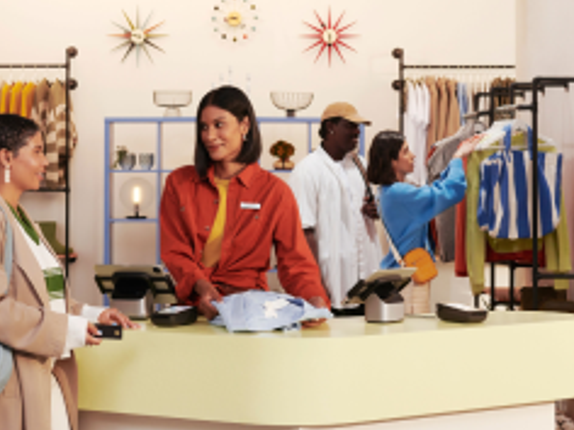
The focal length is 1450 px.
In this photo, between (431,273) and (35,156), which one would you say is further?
(431,273)

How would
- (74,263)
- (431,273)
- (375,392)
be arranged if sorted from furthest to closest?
(74,263) → (431,273) → (375,392)

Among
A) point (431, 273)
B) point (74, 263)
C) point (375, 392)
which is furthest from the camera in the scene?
point (74, 263)

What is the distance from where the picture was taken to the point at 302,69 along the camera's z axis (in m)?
11.4

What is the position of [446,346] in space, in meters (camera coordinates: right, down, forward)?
(0.42, 0.35, 3.88)

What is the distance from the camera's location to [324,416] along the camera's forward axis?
3628 millimetres

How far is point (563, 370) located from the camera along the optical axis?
4192 mm

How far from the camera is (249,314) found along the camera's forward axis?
3.80 meters

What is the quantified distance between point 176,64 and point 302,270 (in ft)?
22.6

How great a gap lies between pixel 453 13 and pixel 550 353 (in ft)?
25.4

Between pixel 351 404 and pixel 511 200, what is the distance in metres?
3.76

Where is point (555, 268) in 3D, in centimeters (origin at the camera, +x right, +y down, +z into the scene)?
(135, 27, 743)

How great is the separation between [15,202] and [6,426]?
60 centimetres

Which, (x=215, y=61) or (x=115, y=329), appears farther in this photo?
(x=215, y=61)

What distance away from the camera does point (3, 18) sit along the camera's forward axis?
37.2 feet

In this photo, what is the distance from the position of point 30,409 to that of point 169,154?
7.64 metres

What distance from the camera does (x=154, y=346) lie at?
3792 millimetres

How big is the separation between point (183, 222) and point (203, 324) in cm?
67

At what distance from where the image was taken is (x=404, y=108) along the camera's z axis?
1115cm

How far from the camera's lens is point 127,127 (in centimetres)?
1118

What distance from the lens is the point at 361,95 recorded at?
37.6 ft

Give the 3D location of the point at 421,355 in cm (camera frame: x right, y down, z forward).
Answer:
(35, 37, 383)
